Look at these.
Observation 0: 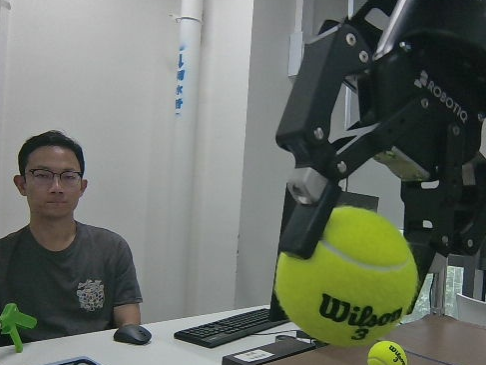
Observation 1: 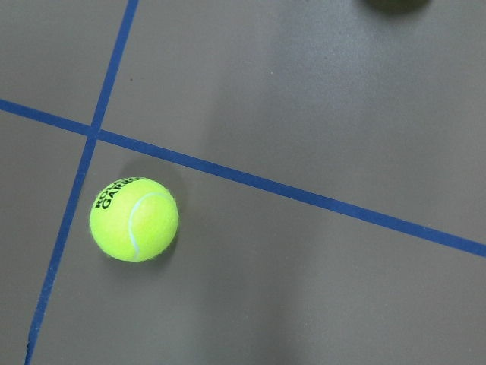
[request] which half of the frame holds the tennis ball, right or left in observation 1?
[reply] left
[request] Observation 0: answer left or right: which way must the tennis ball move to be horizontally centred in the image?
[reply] left
